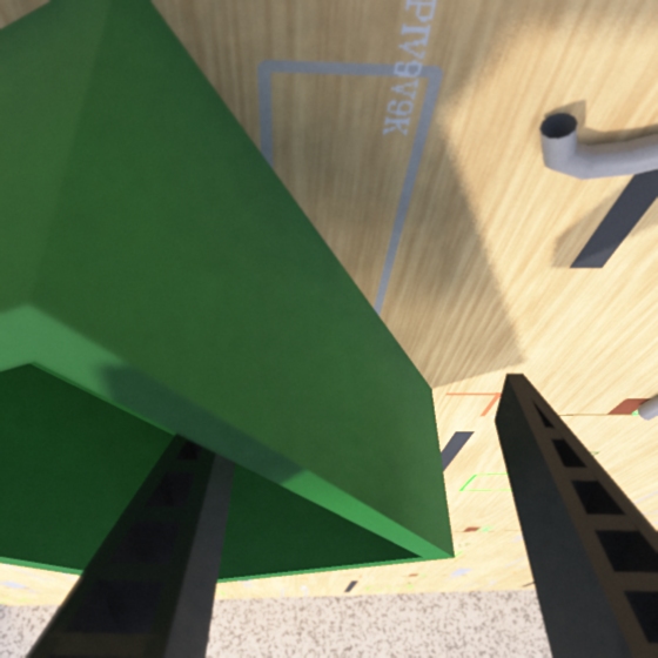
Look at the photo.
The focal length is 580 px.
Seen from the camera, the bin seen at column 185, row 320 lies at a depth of 7.2 centimetres.
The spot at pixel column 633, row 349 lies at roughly 18.3 centimetres from the camera.
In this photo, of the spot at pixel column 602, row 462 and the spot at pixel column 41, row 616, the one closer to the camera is the spot at pixel column 602, row 462.
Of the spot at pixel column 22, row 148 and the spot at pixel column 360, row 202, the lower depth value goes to the spot at pixel column 22, row 148.
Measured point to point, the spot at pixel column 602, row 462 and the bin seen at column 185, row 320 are 26.9 centimetres apart.
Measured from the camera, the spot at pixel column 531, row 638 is 72.0 centimetres away.
